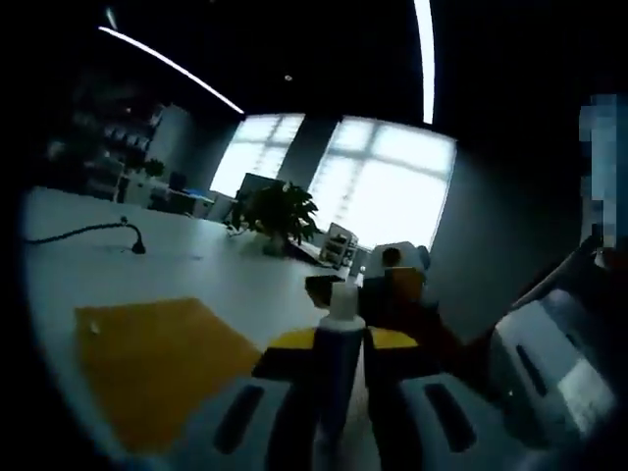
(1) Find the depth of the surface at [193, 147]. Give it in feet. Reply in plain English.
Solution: About 12.5ft.
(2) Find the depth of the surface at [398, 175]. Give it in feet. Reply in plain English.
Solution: About 8.8ft.
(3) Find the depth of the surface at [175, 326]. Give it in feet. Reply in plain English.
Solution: About 0.6ft.
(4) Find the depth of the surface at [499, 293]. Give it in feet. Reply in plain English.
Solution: About 6.3ft.
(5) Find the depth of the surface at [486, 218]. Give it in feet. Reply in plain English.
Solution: About 7.0ft.
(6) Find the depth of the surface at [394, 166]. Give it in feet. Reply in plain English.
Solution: About 8.9ft.
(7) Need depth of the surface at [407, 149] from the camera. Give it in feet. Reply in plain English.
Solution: Maybe 8.7ft.
